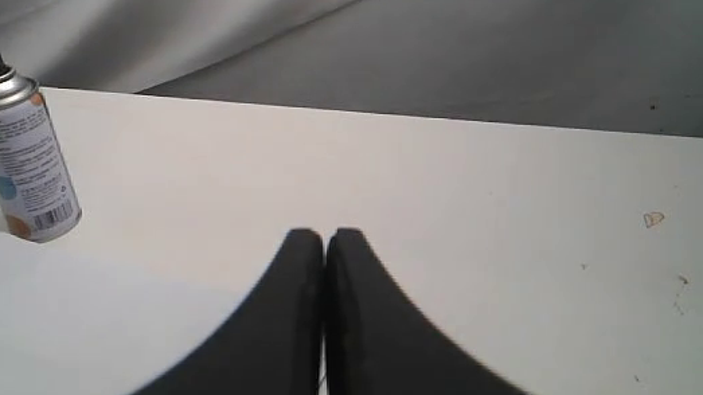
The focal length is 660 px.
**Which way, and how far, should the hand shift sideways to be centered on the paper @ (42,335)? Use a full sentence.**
Measured left/right from the fingertips, the paper @ (42,335) sits 19.1 cm left.

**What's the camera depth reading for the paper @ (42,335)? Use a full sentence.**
The estimated depth of the paper @ (42,335) from the camera is 47.3 cm.

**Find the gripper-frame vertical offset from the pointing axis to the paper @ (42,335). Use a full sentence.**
In the gripper frame, the vertical correction needed to align with the paper @ (42,335) is 23.0 cm down.

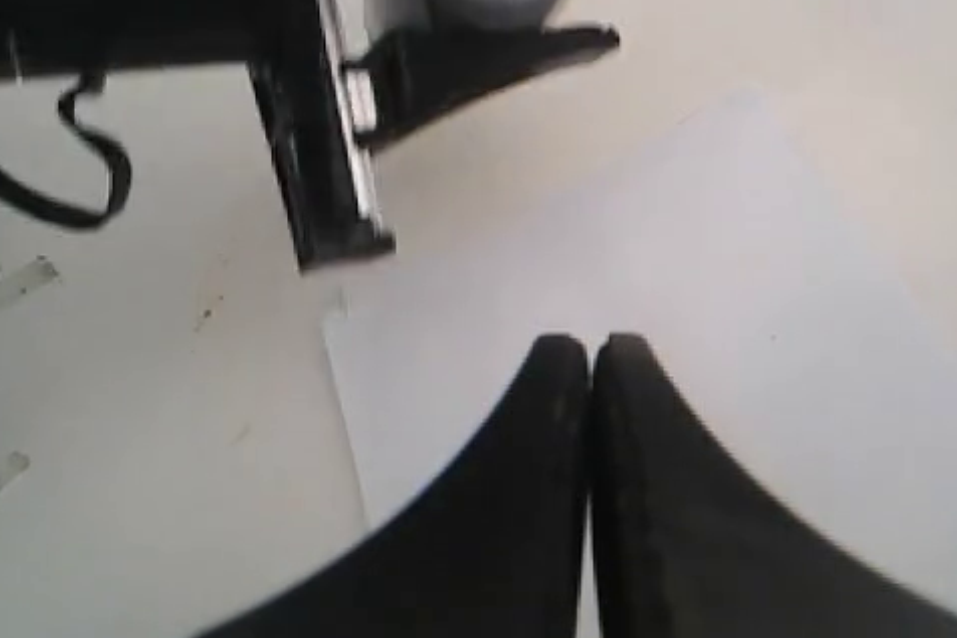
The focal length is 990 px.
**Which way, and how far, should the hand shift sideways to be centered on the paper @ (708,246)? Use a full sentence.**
Measured left/right from the fingertips, the paper @ (708,246) sits 5.9 cm right.

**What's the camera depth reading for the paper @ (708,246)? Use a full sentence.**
The estimated depth of the paper @ (708,246) from the camera is 42.2 cm.

